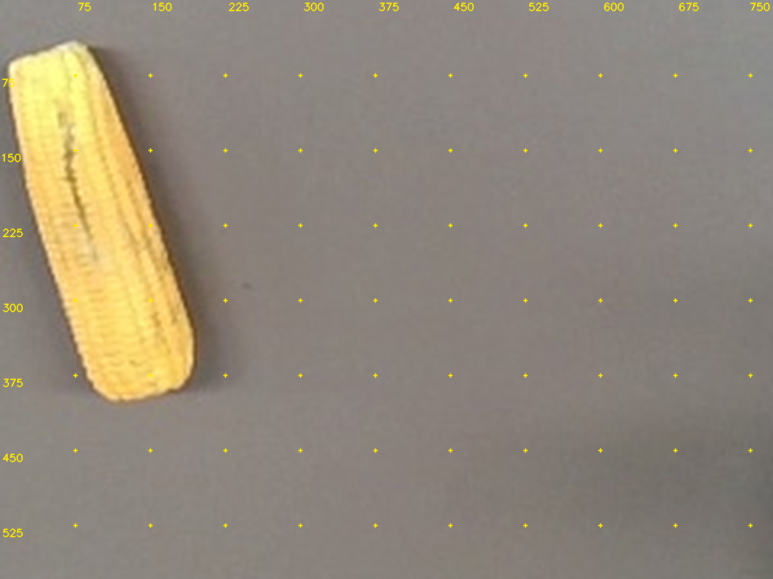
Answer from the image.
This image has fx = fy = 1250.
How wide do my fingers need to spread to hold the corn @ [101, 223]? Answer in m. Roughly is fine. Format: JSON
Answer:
{"value_m": 0.05}
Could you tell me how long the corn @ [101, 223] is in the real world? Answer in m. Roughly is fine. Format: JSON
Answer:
{"value_m": 0.15}
